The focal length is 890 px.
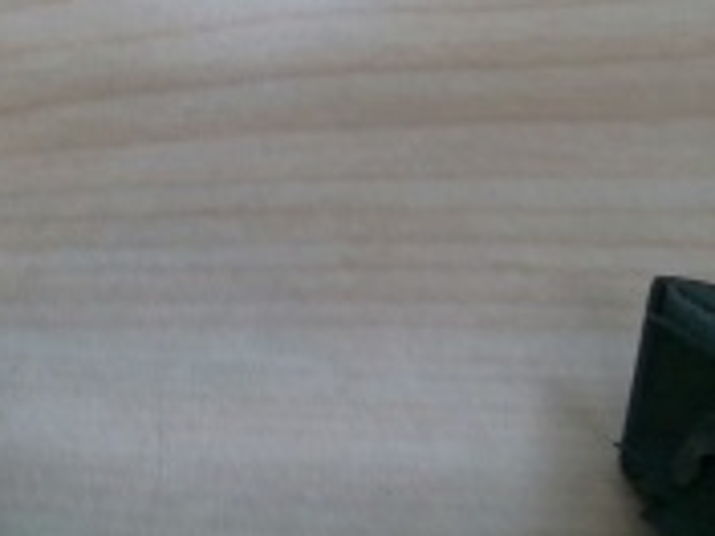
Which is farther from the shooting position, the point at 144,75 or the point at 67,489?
the point at 144,75

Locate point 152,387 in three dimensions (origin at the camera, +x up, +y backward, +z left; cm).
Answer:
(-1.4, -10.2, 2.4)

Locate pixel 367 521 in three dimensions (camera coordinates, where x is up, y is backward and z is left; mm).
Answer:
(-28, -99, -1)

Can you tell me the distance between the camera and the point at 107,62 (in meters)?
0.12

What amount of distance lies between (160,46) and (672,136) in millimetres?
73

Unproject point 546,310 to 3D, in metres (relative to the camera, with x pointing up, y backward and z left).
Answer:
(-0.005, -0.116, -0.023)

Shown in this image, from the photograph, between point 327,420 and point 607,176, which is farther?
point 607,176

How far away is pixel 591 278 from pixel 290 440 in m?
0.04

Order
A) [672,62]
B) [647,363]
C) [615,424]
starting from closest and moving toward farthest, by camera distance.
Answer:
[647,363] < [615,424] < [672,62]

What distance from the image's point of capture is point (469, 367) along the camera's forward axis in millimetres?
110

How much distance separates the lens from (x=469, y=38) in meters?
0.14

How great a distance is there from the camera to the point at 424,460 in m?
0.10

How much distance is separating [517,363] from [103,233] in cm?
5.4

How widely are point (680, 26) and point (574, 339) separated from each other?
5.7cm

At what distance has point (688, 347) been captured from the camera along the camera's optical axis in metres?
0.09

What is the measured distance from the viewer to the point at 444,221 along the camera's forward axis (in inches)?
4.71

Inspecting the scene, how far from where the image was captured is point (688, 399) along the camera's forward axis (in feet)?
0.28

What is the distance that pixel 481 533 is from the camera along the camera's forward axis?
0.331 feet

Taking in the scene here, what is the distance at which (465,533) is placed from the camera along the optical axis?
0.10 m

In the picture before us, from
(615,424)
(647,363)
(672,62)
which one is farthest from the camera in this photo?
(672,62)

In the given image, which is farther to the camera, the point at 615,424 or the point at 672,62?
the point at 672,62

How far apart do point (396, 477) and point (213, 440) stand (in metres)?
0.02

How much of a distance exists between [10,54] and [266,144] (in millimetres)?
40
